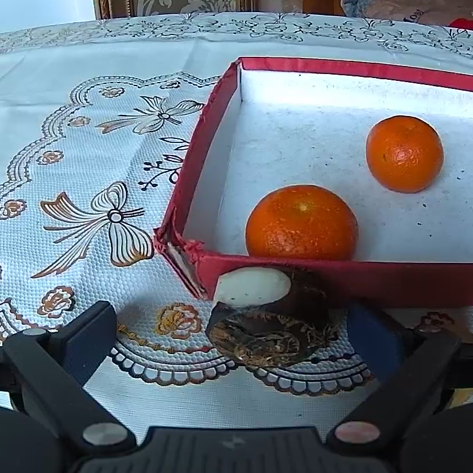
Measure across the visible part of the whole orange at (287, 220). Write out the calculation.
Physical span ≈ 4.3 cm
Opposite edges: (248, 219), (357, 223)
Apparent span = sqrt((357 - 248)^2 + (223 - 219)^2) = 109 px
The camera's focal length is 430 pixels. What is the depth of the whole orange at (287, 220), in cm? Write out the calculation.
Depth = focal length * physical span / apparent span = 430 * 4.3 / 109 = 17.0 cm
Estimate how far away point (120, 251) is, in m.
0.191
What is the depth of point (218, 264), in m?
0.143
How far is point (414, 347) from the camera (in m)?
0.097
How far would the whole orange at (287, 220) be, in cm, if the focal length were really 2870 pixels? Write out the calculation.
Depth = focal length * physical span / apparent span = 2870 * 4.3 / 109 = 113.2 cm
